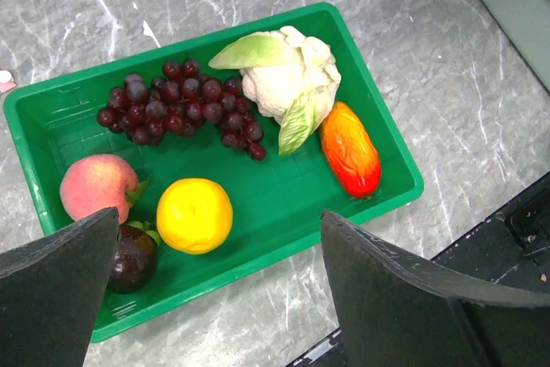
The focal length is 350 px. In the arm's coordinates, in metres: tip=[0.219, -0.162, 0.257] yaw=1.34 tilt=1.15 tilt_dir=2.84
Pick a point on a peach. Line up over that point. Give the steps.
Peach: at (101, 179)
Where the gripper would land: (194, 243)
Gap right in the picture ~ -0.087 m
Gap up in the picture ~ 0.054 m
Picture right, in the arm's axes = (cos(yaw), sin(yaw)) = (cos(1.34), sin(1.34)) = (0.229, 0.973)
Picture up, in the arm's axes = (-sin(yaw), cos(yaw)) = (-0.973, 0.229)
Move = gap right * picture right + gap up * picture up = -0.087 * (0.229, 0.973) + 0.054 * (-0.973, 0.229) = (-0.072, -0.072) m
Goal = tip + move = (0.219, -0.162) + (-0.072, -0.072) = (0.147, -0.234) m
Distance to move = sqrt((-0.072)**2 + (-0.072)**2) = 0.102 m
Lined up already (within 0.02 m)? 0.102 >= 0.02, so no
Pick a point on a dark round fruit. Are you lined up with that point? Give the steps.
Dark round fruit: at (106, 116)
Where the gripper would land: (194, 243)
Gap right in the picture ~ -0.094 m
Gap up in the picture ~ 0.125 m
Picture right, in the arm's axes = (cos(yaw), sin(yaw)) = (cos(1.34), sin(1.34)) = (0.229, 0.973)
Picture up, in the arm's axes = (-sin(yaw), cos(yaw)) = (-0.973, 0.229)
Move = gap right * picture right + gap up * picture up = -0.094 * (0.229, 0.973) + 0.125 * (-0.973, 0.229) = (-0.143, -0.063) m
Goal = tip + move = (0.219, -0.162) + (-0.143, -0.063) = (0.076, -0.225) m
Distance to move = sqrt((-0.143)**2 + (-0.063)**2) = 0.156 m
Lined up (within 0.02 m)? 0.156 >= 0.02, so no
